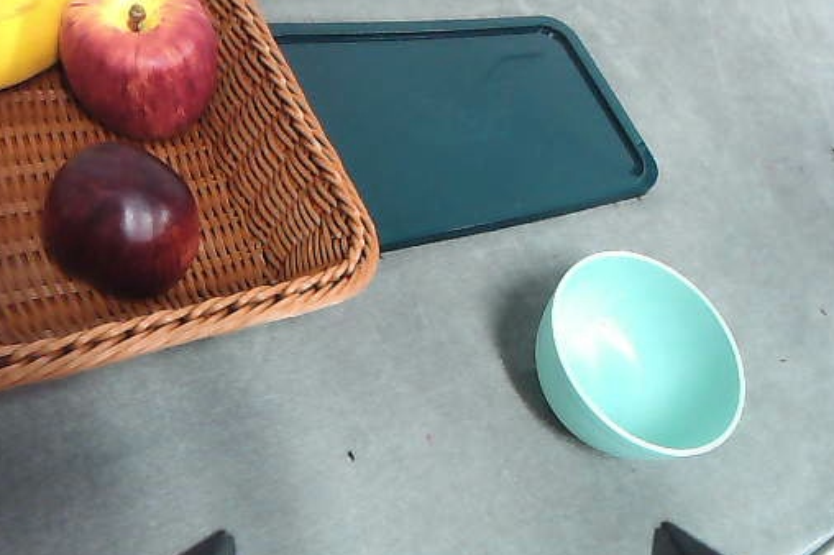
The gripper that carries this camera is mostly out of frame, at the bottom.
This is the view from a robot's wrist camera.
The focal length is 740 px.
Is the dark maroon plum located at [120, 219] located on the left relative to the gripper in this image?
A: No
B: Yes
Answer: B
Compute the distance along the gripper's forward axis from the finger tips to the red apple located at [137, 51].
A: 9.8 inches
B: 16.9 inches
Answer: A
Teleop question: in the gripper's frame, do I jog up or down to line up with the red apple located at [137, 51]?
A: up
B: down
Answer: A
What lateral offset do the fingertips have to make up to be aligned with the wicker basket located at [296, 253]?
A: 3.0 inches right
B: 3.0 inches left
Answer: B
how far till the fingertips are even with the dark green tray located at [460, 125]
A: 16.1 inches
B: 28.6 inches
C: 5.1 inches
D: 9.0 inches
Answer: A
